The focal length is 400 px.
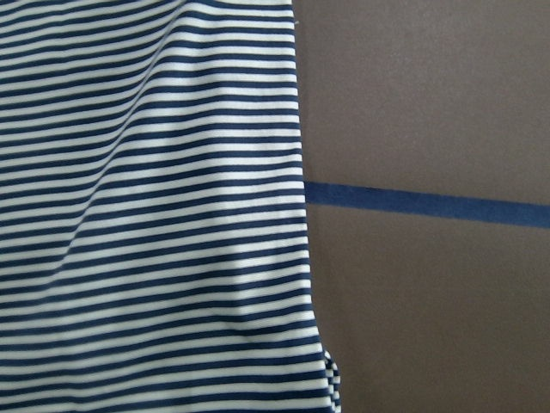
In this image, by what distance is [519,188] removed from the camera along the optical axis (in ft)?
0.57

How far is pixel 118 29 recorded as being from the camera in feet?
0.66

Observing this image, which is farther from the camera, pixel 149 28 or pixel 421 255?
pixel 149 28

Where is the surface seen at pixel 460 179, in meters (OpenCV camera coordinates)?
(0.082, -0.011, 0.176)

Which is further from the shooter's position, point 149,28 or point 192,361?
point 149,28

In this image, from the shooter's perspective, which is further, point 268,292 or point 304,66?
point 304,66

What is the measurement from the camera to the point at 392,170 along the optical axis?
17.9 centimetres

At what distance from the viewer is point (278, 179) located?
0.574 ft

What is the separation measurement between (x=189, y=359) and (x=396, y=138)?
0.431 feet

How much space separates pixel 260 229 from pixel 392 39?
0.11 metres

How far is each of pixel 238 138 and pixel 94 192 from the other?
0.07 meters

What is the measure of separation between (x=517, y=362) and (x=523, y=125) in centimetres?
10.3

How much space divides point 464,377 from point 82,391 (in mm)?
160

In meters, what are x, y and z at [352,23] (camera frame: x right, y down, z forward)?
(0.037, -0.086, 0.189)

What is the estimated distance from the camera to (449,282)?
172mm

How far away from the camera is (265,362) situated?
0.529ft

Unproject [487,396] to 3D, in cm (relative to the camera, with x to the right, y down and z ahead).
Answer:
(8.8, 8.0, 16.5)

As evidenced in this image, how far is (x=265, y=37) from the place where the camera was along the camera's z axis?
0.18 m

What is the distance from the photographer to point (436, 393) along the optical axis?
0.17 meters

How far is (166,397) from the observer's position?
16.2 cm

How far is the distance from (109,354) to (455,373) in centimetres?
14.6
